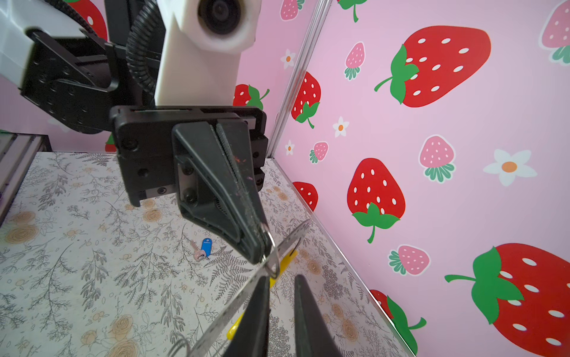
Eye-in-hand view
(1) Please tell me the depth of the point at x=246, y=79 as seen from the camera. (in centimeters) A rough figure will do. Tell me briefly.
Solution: Estimated at 73 centimetres.
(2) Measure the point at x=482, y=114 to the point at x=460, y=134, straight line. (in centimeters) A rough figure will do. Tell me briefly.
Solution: ~4 centimetres
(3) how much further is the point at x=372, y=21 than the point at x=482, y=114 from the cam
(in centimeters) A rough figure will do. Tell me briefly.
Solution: That's about 18 centimetres.
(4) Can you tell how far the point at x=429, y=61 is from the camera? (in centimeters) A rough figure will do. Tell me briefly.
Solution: The depth is 46 centimetres.
